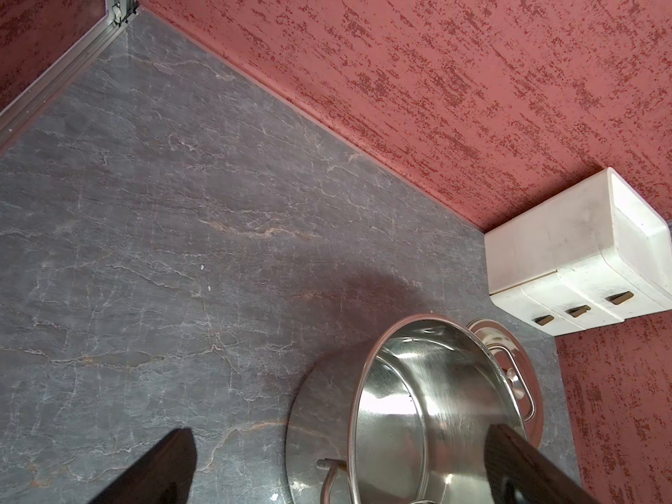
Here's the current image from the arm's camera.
Measured from the fingertips, the pot located at (395, 408) is 42.9 cm away.
